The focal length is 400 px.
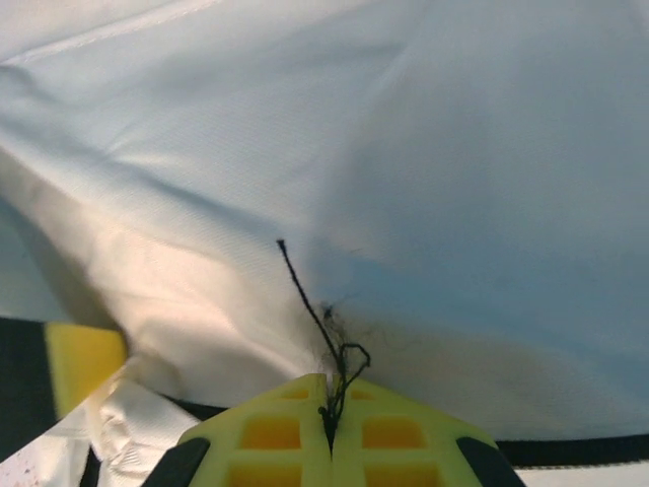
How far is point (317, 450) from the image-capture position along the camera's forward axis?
6.1 cm

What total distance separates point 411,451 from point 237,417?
31 mm

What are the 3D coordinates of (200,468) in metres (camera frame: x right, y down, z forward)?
(-0.018, 0.032, 0.057)

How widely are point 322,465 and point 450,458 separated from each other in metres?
0.02

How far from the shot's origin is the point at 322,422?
2.70 inches

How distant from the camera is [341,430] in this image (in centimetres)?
6.6

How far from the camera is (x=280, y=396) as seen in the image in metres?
0.08

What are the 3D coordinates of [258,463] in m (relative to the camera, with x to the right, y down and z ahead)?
(-0.010, 0.032, 0.059)

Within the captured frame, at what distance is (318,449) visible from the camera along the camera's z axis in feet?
0.20

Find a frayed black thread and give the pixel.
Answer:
(307, 303)

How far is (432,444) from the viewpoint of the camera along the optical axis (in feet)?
0.20

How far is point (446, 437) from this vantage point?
63 mm

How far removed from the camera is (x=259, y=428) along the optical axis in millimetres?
71
